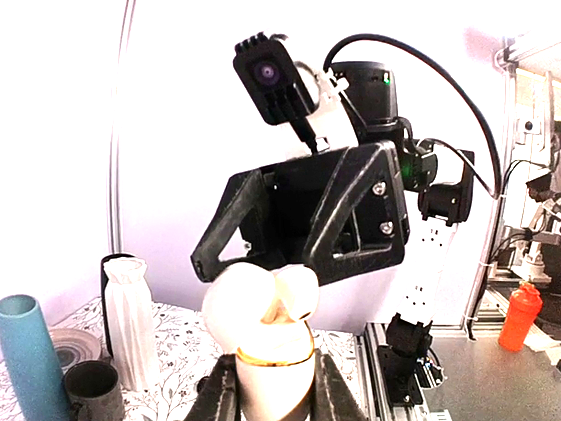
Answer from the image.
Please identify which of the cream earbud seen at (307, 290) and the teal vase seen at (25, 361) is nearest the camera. The cream earbud
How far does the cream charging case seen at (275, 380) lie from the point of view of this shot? Around 7.0 centimetres
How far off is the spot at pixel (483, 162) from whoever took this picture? Around 66.4 centimetres
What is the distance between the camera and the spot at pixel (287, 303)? Around 8.0 centimetres
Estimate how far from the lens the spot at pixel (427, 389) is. Around 51.3 centimetres
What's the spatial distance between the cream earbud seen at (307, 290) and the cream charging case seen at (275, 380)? Around 2.5 centimetres
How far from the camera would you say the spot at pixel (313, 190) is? Around 18.3 centimetres
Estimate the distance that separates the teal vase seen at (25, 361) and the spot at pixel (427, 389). Around 69.5 centimetres
